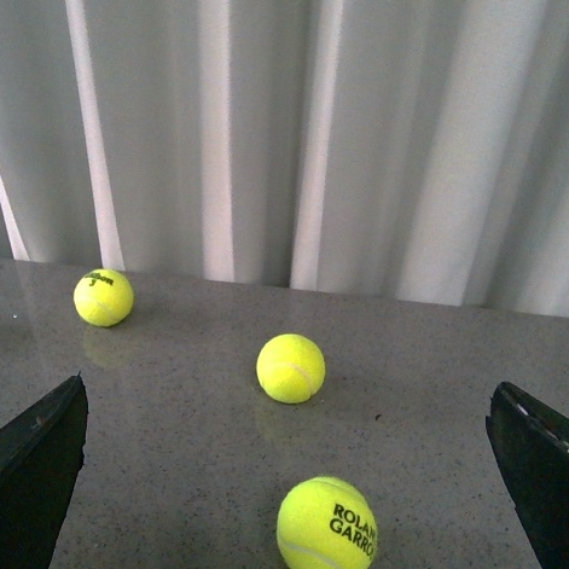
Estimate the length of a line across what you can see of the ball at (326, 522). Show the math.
Actual span ≈ 6.4 cm
Opposite edges: (277, 522), (375, 522)
Apparent span = 375 − 277 = 98 px
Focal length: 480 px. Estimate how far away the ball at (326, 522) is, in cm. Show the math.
Depth = focal length × actual span / apparent span = 480 × 6.4 / 98 = 31.3 cm
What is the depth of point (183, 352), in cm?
55.6
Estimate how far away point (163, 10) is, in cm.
54.1
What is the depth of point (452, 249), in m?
0.63
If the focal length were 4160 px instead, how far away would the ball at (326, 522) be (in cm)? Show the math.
Depth = focal length × actual span / apparent span = 4160 × 6.4 / 98 = 271.7 cm
